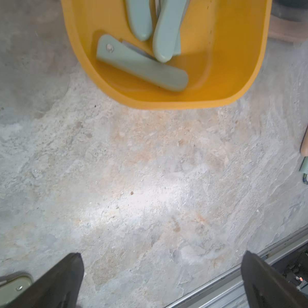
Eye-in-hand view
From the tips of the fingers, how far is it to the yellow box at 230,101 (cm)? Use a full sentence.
The yellow box at 230,101 lies roughly 13 cm from the fingertips.
